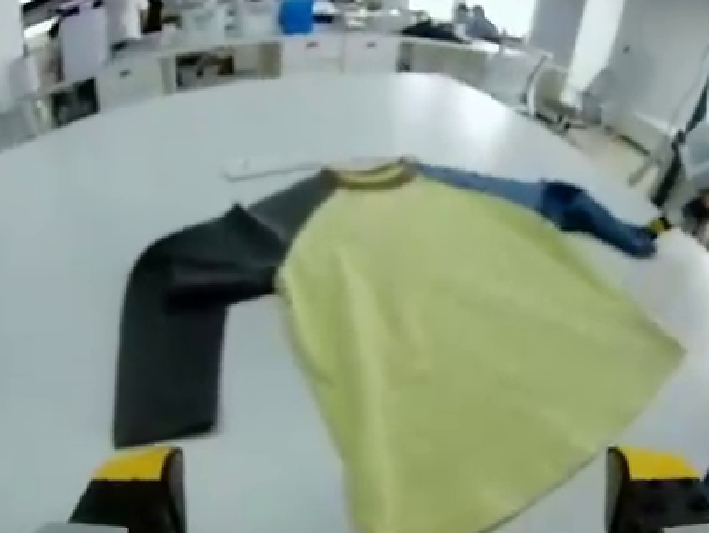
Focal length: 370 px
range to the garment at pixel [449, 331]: 11.5 in
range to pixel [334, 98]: 30.9 in
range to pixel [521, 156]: 24.1 in
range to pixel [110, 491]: 2.7 in
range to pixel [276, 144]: 22.3 in
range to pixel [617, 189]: 22.7 in
